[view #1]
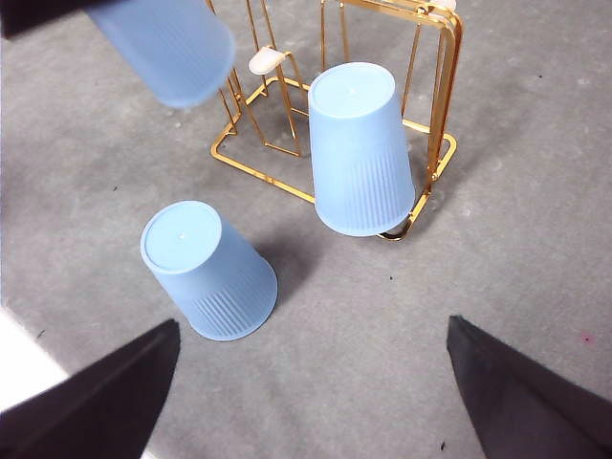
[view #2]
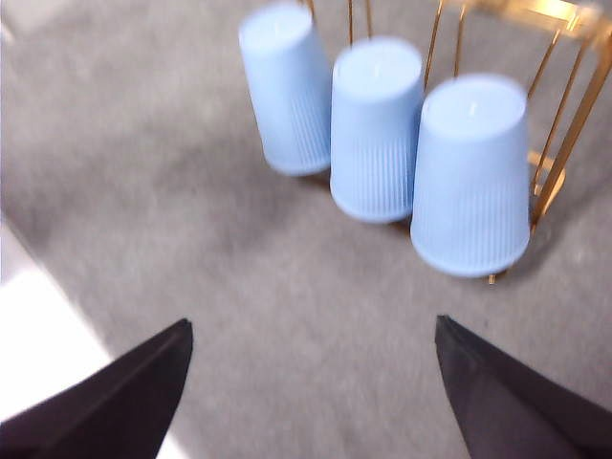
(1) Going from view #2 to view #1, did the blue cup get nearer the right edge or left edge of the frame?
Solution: left edge
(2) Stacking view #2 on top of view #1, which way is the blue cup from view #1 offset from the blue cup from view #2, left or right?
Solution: left
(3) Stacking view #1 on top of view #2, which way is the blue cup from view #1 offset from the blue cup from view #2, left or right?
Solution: left
